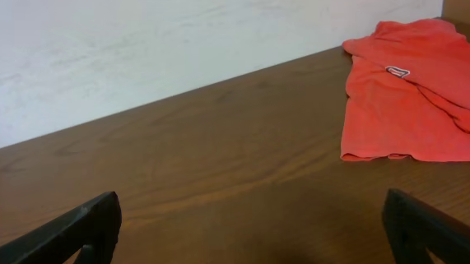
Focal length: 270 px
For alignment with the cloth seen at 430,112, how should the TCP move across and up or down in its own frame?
right: 9.6in; down: 3.0in

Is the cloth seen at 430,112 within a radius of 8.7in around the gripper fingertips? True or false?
false

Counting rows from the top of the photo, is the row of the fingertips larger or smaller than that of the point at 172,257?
smaller

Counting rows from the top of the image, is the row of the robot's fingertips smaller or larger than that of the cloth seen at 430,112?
larger

